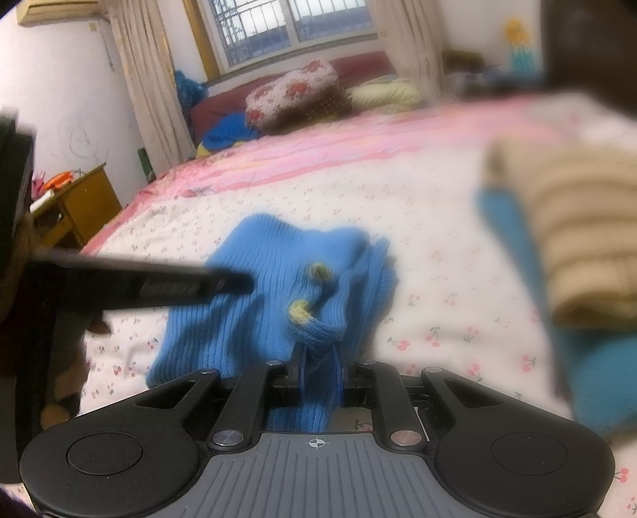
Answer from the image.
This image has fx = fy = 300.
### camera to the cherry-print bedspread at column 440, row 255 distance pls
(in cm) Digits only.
31.1

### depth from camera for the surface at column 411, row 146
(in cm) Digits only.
63.9

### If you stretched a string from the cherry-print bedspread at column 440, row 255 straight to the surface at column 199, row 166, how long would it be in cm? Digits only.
111.1

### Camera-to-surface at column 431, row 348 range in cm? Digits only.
22.0

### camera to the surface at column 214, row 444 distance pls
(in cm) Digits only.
5.1

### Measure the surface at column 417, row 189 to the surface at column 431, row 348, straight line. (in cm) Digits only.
30.6

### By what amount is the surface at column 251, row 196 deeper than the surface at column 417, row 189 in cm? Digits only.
17.3

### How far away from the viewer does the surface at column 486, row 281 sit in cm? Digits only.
26.0

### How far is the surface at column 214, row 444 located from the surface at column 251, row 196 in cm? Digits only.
61.7

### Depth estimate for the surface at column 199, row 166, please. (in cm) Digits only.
114.9

